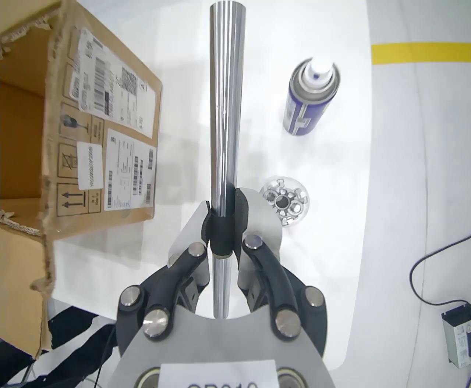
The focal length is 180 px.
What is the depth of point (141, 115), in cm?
25.0
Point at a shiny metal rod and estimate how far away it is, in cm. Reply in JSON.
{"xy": [224, 109], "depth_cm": 9.4}
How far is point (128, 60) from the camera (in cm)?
21.2
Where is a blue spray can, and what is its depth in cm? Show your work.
Pixel: (310, 99)
Edge pixels: (288, 86), (327, 106)
Apparent size = sqrt((327 - 288)^2 + (106 - 86)^2) = 44 px
Real size: about 4.1 cm
Distance = focal length * real size / apparent size = 180 * 4.1 / 44 = 16.8 cm
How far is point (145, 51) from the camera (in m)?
0.303
